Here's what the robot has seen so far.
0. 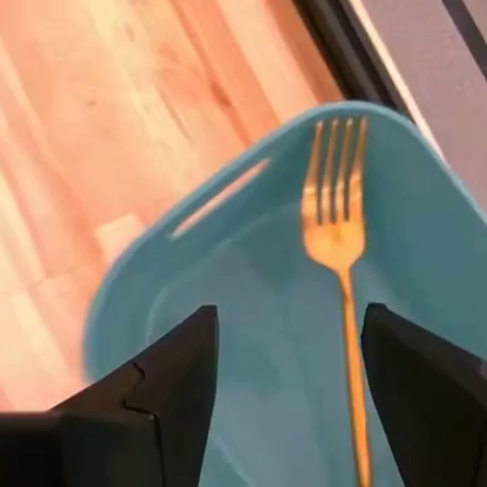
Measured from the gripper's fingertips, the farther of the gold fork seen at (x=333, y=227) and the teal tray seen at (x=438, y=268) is the teal tray.
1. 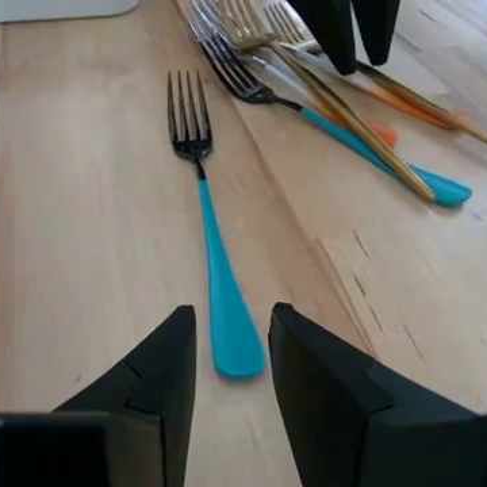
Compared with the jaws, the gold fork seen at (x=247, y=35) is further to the right in the image.
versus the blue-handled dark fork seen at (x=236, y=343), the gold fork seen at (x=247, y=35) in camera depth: farther
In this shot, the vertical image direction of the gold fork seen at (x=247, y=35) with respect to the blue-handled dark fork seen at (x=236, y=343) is up.
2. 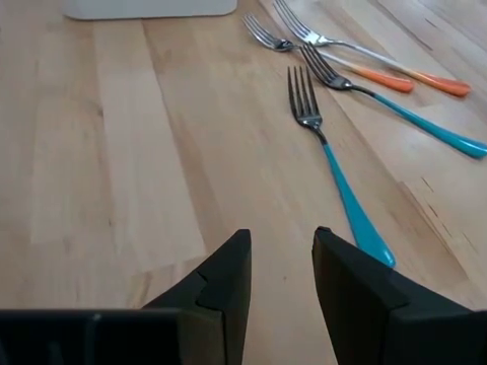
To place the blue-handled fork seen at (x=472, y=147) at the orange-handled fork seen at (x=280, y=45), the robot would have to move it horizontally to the left in the image.
